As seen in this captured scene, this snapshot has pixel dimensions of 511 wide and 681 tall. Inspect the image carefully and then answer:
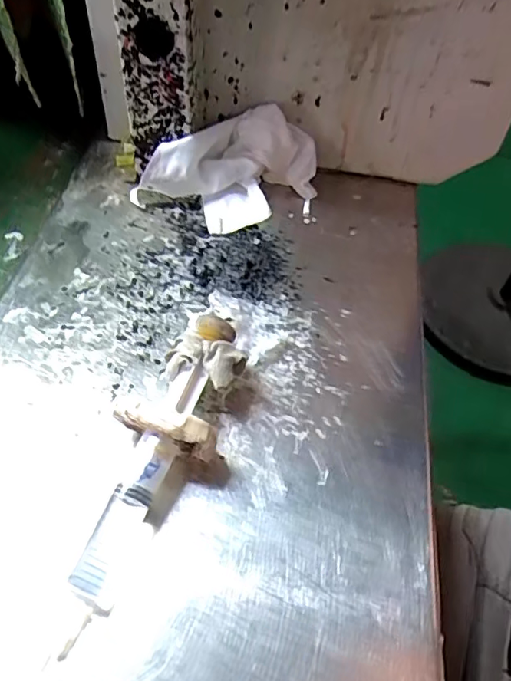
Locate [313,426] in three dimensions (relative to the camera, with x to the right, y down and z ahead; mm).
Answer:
(28, 42, 263)

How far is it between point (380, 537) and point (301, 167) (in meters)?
0.247

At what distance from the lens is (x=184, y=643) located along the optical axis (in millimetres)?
204

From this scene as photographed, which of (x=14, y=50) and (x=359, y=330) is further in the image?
(x=14, y=50)

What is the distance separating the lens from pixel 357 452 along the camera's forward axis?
0.840 feet

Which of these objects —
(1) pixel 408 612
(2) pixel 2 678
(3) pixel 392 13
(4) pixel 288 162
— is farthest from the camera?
(4) pixel 288 162

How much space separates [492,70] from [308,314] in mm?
182

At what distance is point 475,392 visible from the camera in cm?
116.5

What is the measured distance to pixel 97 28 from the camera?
13.00 inches

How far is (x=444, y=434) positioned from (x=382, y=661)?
100.1 cm

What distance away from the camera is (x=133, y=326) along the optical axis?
0.292 meters

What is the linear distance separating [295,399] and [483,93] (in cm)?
22.3

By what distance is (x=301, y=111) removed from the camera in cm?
35.3

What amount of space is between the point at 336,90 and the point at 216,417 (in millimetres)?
221

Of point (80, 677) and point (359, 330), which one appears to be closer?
point (80, 677)

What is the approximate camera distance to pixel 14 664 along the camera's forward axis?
0.198 meters

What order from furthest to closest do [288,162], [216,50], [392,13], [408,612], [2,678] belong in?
[288,162] → [216,50] → [392,13] → [408,612] → [2,678]

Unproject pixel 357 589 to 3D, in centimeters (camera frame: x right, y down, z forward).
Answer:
(4.2, 10.2, 22.1)

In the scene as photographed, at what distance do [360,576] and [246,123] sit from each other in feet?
0.888

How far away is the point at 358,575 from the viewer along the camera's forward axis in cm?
22.4

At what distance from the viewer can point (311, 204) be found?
362mm

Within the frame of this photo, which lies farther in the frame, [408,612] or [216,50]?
[216,50]

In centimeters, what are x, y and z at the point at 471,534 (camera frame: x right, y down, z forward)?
(16.6, 15.0, 41.4)
